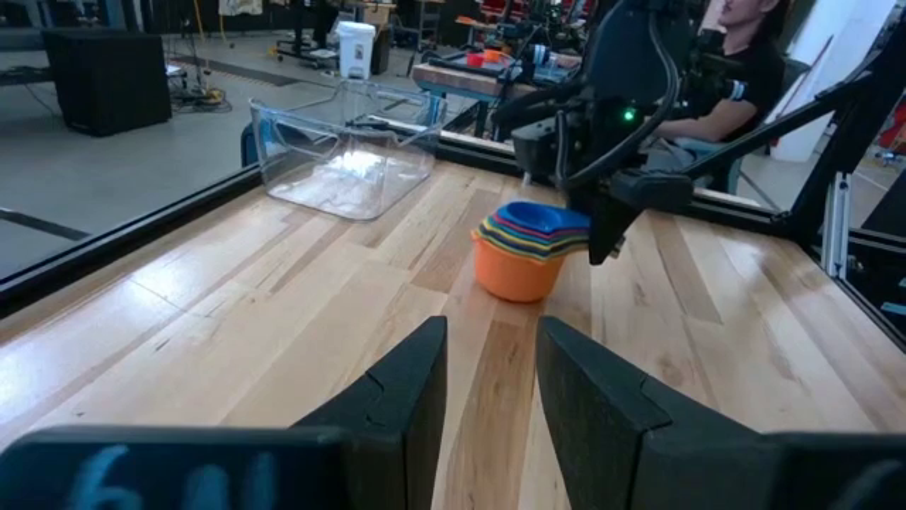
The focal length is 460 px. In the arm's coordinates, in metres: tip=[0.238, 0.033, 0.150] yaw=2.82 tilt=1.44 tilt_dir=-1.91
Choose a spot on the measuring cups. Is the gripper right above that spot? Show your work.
Measuring cups: at (523, 254)
Where the gripper would land: below the image
Gap right in the image ~ 0.060 m
Gap up in the image ~ 0.262 m
Image right, in the arm's axes = (cos(yaw), sin(yaw)) = (cos(2.82), sin(2.82)) = (-0.949, 0.316)
Image up, in the arm's axes = (-sin(yaw), cos(yaw)) = (-0.316, -0.949)
Move = gap right * image right + gap up * image up = 0.060 * (-0.949, 0.316) + 0.262 * (-0.316, -0.949) = (-0.140, -0.230) m
Target = tip + move = (0.238, 0.033) + (-0.140, -0.230) = (0.098, -0.197) m
Distance to move = sqrt((-0.140)**2 + (-0.230)**2) = 0.269 m
Lined up (within 0.02 m)? 0.269 >= 0.02, so no
